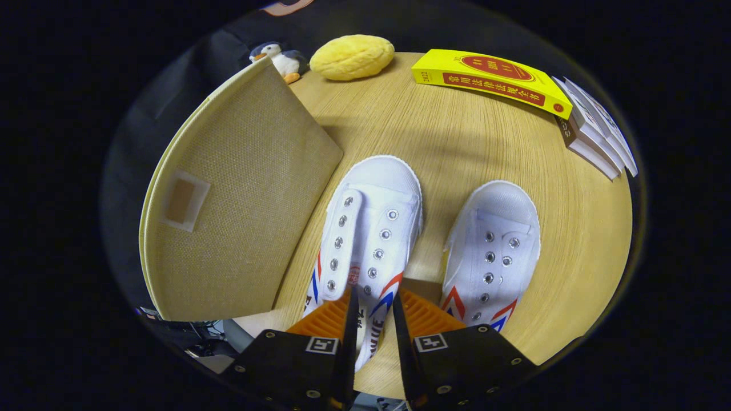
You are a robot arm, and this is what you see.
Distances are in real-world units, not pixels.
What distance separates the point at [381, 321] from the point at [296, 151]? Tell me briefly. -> Roughly 18.1 centimeters.
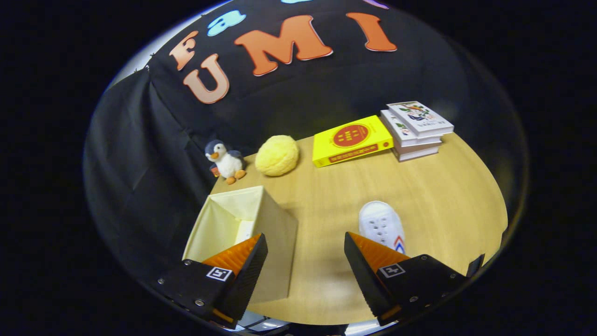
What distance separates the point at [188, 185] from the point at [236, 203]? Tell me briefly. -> Roughly 85.0 centimeters.
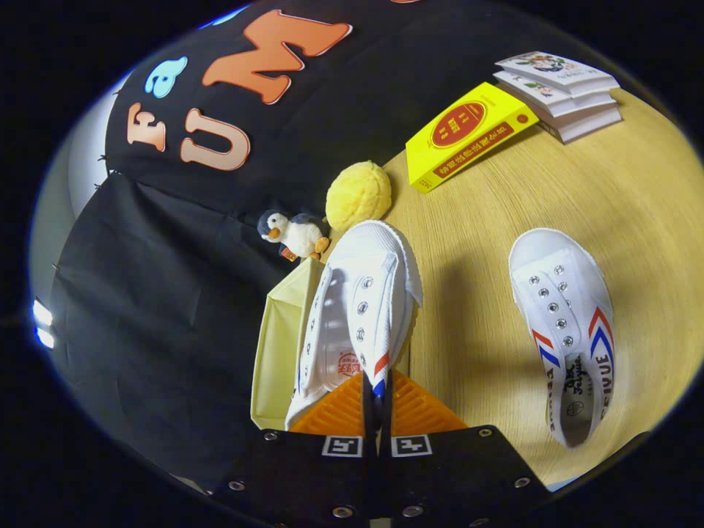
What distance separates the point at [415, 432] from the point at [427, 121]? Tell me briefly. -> Roughly 71.5 centimeters.
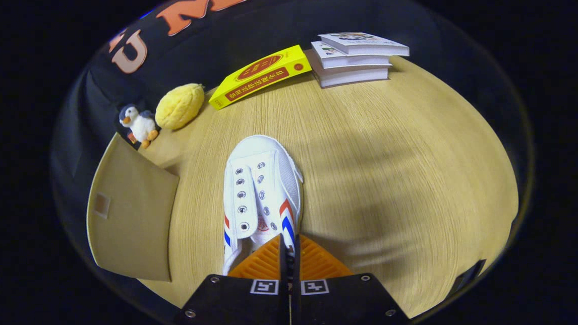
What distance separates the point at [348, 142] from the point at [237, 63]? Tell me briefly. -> Roughly 56.6 centimeters.
